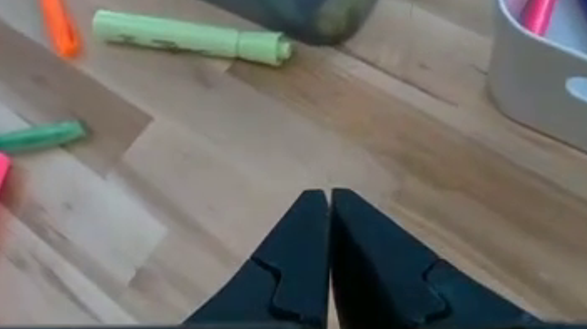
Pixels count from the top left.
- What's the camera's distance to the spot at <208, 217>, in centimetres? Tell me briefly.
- Depth: 28.0 centimeters.
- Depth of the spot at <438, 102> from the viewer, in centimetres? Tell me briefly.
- Around 28.3 centimeters.
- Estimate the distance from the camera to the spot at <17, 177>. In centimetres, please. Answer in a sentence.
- I'd estimate 30.6 centimeters.
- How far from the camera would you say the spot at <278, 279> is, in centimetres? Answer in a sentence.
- That's 6.9 centimeters.
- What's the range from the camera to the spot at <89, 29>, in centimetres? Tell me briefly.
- Approximately 33.7 centimeters.
